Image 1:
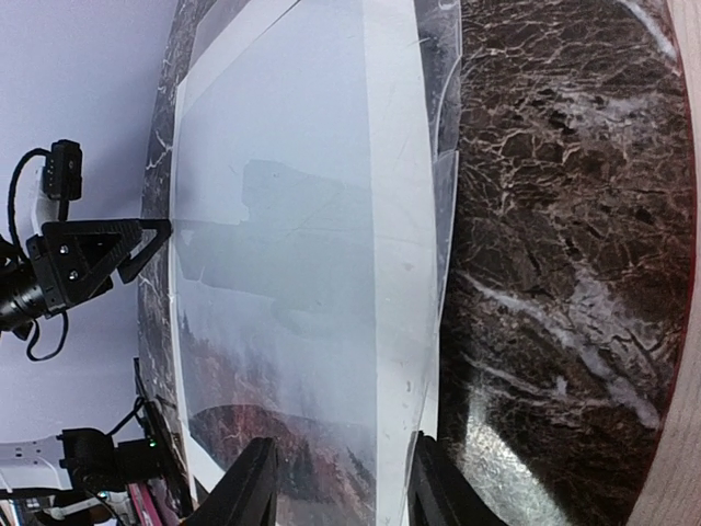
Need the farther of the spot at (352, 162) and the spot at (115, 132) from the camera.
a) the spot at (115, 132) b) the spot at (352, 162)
a
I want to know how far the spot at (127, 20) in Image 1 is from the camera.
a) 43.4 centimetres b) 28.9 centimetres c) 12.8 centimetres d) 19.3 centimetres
a
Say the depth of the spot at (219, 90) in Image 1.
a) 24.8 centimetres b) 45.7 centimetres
a
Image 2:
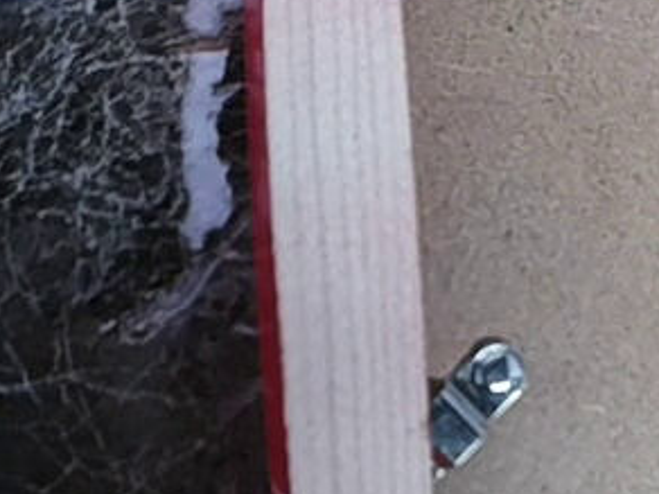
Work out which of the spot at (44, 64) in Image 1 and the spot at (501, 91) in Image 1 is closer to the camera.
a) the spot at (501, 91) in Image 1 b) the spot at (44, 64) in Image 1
a
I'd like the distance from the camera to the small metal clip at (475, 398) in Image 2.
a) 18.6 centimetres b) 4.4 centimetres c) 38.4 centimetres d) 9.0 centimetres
d
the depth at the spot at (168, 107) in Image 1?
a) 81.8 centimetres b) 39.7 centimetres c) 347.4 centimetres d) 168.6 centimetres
b
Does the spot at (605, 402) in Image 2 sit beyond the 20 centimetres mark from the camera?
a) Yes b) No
b
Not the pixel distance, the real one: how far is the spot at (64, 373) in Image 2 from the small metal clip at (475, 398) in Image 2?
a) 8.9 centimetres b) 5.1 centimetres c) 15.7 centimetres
b
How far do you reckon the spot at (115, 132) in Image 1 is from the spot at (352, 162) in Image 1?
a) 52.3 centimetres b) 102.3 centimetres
a
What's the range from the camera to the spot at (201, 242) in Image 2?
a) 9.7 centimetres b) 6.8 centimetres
a
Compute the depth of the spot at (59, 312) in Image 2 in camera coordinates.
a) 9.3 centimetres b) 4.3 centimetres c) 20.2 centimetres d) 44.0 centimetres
a
